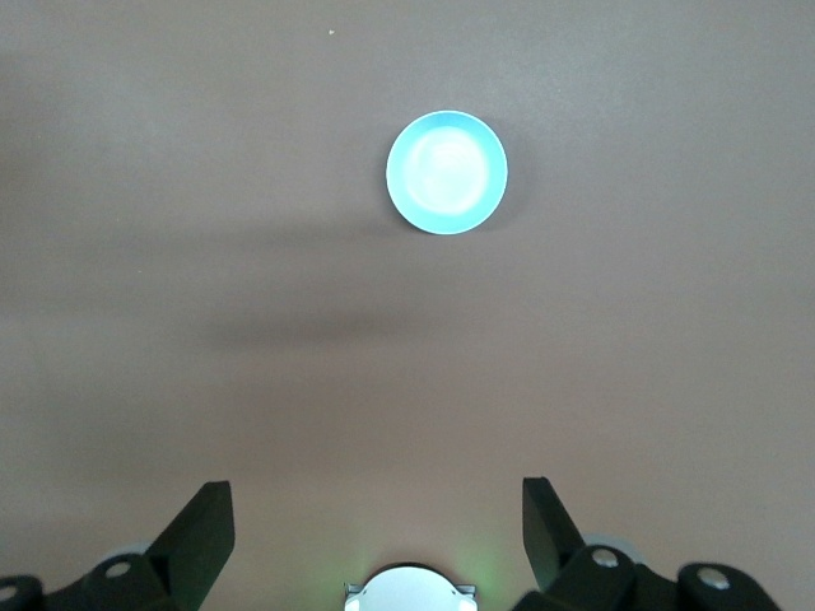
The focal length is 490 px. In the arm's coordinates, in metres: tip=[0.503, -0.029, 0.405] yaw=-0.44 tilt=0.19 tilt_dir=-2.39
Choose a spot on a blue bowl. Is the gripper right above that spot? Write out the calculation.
Blue bowl: pixel (446, 175)
Where the gripper would land: (423, 254)
Offset right in the image ≈ 0.025 m
Offset up in the image ≈ 0.088 m
Image right, in the arm's axes = (cos(yaw), sin(yaw)) = (cos(-0.44), sin(-0.44)) = (0.905, -0.426)
Image up, in the arm's axes = (-sin(yaw), cos(yaw)) = (0.426, 0.905)
Move = offset right · image right + offset up · image up = 0.025 · (0.905, -0.426) + 0.088 · (0.426, 0.905) = (0.060, 0.069) m
Target = tip + move = (0.503, -0.029) + (0.060, 0.069) = (0.563, 0.040) m
Distance to move = √(0.060² + 0.069²) = 0.091 m
Lined up (within 0.02 m)? 0.091 ≥ 0.02, so no
